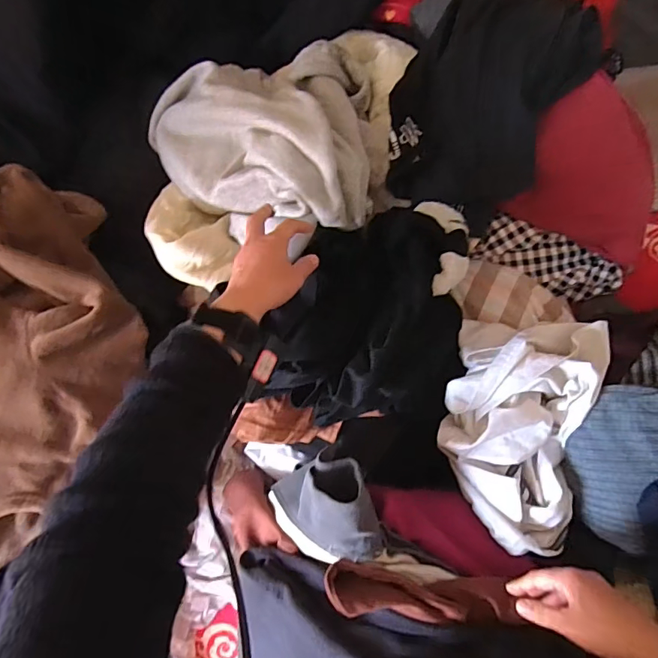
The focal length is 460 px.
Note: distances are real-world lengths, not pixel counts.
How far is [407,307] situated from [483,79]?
13.84 inches

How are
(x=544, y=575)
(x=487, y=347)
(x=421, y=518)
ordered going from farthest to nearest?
1. (x=487, y=347)
2. (x=421, y=518)
3. (x=544, y=575)

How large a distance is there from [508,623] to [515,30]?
2.483 ft

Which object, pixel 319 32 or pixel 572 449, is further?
pixel 319 32

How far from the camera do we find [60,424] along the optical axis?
2.024ft

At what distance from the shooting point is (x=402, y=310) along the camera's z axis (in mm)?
553

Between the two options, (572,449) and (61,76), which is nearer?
(572,449)

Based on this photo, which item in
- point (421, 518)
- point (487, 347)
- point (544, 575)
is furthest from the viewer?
point (487, 347)

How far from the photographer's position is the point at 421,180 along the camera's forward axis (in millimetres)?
674

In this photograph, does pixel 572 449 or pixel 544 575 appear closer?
pixel 544 575

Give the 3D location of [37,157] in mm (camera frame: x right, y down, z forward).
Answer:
(-481, -284, 751)

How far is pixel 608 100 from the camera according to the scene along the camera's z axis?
635 millimetres

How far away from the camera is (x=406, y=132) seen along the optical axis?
68.5 cm

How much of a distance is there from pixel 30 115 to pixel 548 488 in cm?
93.4

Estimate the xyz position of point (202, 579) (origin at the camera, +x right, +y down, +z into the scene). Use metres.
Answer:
(-0.205, 0.407, 0.744)

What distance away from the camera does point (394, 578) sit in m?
0.542

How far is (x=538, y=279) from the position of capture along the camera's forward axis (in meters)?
0.743

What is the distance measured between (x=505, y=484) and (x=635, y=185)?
1.557ft

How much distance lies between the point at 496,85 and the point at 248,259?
17.43 inches

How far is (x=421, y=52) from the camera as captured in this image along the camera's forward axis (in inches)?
27.40

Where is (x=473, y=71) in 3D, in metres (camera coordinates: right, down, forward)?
(0.203, -0.362, 0.639)

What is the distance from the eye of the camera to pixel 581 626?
0.432m

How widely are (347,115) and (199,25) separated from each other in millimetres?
368
